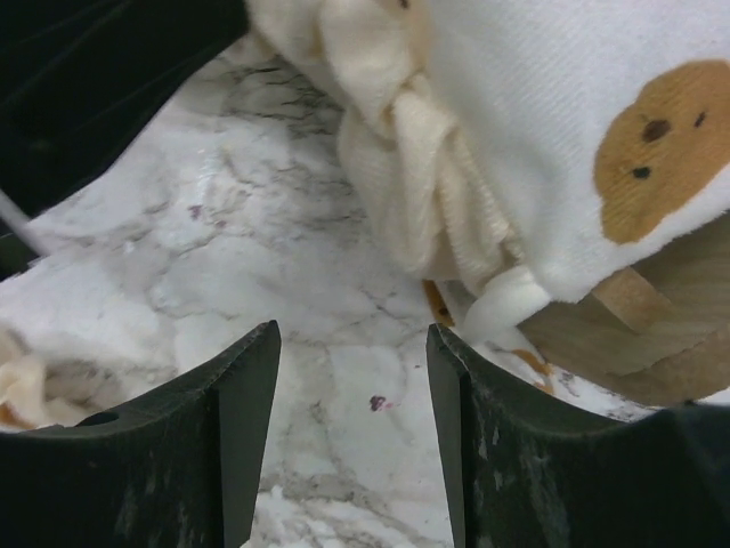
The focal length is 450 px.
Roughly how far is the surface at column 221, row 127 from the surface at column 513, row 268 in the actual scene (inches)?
The surface at column 221, row 127 and the surface at column 513, row 268 are 8.2 in apart.
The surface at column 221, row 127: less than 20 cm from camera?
No.
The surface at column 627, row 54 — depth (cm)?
From where the picture was taken, the surface at column 627, row 54 is about 8.5 cm away.
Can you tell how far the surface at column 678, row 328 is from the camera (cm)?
The z-distance from the camera to the surface at column 678, row 328 is 10.9 cm.
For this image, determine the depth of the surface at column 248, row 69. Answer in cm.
The distance from the camera to the surface at column 248, row 69 is 26.3 cm.
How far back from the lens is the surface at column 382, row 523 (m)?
The camera sees the surface at column 382, row 523 at a depth of 0.244 m.
